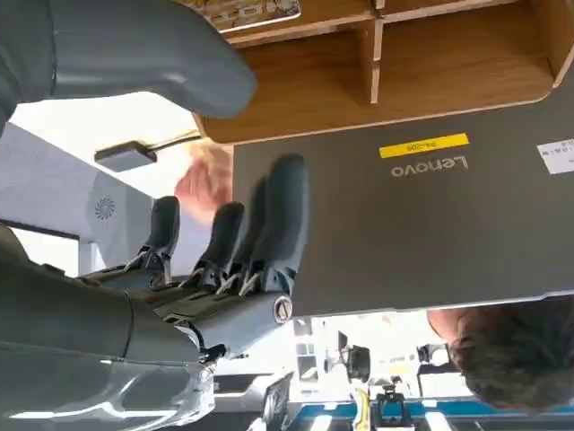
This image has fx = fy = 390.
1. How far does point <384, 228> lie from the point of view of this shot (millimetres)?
About 329 mm
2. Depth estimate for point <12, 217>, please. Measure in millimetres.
About 2883 mm
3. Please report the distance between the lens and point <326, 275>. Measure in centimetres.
About 31.9 cm
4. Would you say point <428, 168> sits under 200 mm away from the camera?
Nope
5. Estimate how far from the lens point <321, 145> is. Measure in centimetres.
About 38.9 cm
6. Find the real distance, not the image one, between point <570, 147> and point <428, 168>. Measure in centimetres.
About 10.7 cm
